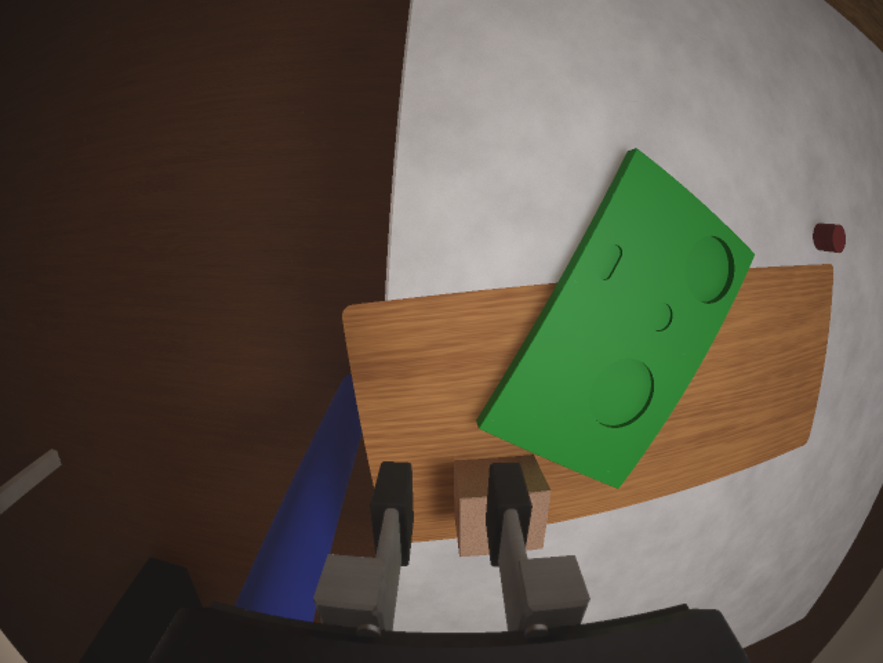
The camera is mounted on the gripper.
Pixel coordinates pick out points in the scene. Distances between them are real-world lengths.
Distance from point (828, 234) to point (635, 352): 23.8 cm
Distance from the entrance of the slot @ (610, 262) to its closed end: 0.3 cm
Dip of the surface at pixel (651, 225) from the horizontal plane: 0°
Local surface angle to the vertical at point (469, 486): 0°
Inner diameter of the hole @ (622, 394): 5.4 cm
